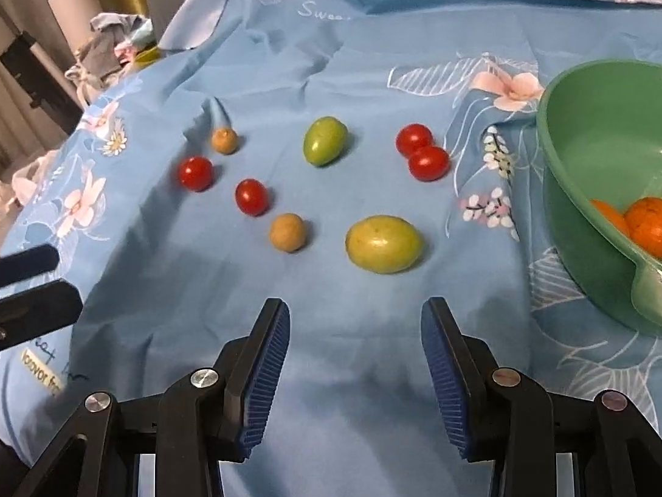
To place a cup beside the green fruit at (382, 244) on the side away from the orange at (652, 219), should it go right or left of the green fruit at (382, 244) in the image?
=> Left.
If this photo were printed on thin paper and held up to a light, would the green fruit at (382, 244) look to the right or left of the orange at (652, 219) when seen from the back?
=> Right.
